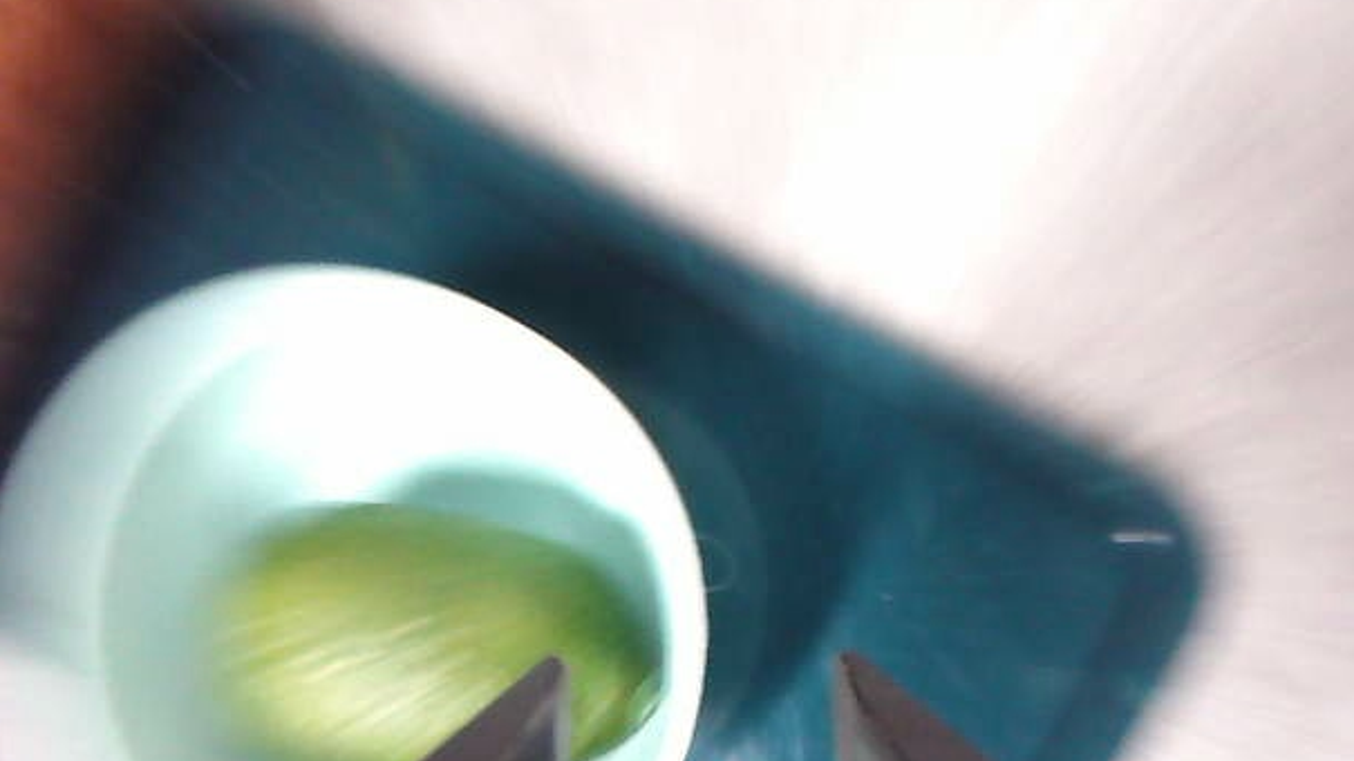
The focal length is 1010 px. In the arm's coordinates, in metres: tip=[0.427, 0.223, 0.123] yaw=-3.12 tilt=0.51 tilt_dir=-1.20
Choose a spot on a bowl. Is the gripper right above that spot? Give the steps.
Bowl: pixel (97, 587)
Going straight down, the gripper lands at: (780, 630)
Error right in the image ≈ -0.119 m
Error up in the image ≈ 0.010 m
Image right, in the arm's axes = (cos(yaw), sin(yaw)) = (cos(-3.12), sin(-3.12)) = (-1.000, -0.022)
Image up, in the arm's axes = (-sin(yaw), cos(yaw)) = (0.022, -1.000)
Move = error right · image right + error up · image up = -0.119 · (-1.000, -0.022) + 0.010 · (0.022, -1.000) = (0.119, -0.007) m
Target = tip + move = (0.427, 0.223) + (0.119, -0.007) = (0.546, 0.216) m
Length of the move = √(0.119² + (-0.007)²) = 0.119 m
Lined up (within 0.02 m)? 0.119 ≥ 0.02, so no
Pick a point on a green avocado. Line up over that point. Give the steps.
Green avocado: pixel (408, 630)
Going straight down, the gripper lands at: (780, 630)
Error right in the image ≈ -0.058 m
Error up in the image ≈ 0.003 m
Image right, in the arm's axes = (cos(yaw), sin(yaw)) = (cos(-3.12), sin(-3.12)) = (-1.000, -0.022)
Image up, in the arm's axes = (-sin(yaw), cos(yaw)) = (0.022, -1.000)
Move = error right · image right + error up · image up = -0.058 · (-1.000, -0.022) + 0.003 · (0.022, -1.000) = (0.058, -0.002) m
Target = tip + move = (0.427, 0.223) + (0.058, -0.002) = (0.485, 0.221) m
Length of the move = √(0.058² + (-0.002)²) = 0.058 m
Lined up already (within 0.02 m)? 0.058 ≥ 0.02, so no
